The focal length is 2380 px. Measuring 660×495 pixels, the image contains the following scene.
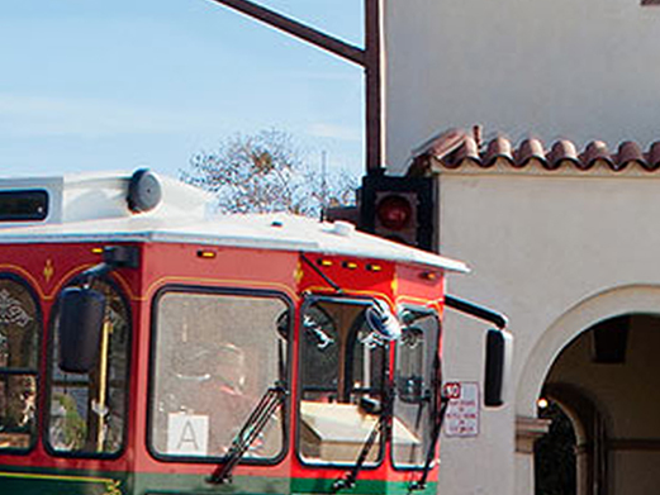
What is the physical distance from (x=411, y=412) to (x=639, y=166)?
732 cm

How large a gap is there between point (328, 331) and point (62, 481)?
5.51 feet

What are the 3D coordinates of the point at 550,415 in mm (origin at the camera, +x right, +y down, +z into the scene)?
(3637, 2785, 39457)

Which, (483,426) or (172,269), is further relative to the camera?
(483,426)

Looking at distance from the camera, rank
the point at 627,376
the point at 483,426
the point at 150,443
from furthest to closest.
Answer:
the point at 627,376
the point at 483,426
the point at 150,443

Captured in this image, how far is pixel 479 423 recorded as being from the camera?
65.8 feet

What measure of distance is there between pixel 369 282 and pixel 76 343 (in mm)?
2092

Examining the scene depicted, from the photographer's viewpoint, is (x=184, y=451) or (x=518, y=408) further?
(x=518, y=408)

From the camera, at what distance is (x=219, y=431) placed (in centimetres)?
1266

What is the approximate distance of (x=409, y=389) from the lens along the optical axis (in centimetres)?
1352

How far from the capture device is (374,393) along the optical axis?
522 inches

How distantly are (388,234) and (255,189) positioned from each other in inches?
1731

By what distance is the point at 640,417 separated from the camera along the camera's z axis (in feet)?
86.1

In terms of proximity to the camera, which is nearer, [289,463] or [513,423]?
[289,463]

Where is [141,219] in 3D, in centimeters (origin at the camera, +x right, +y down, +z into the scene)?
(-102, -15, 1277)

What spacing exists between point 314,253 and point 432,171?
7418 millimetres

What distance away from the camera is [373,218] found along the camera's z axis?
16994 mm

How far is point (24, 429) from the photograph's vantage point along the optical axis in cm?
1279

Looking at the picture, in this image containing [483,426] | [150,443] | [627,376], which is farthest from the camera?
[627,376]

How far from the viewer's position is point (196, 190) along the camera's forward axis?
1321cm

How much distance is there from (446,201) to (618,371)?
21.3 ft

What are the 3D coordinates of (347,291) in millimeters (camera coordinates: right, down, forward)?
(98, 245, 13153)

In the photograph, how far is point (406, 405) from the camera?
13.5 metres
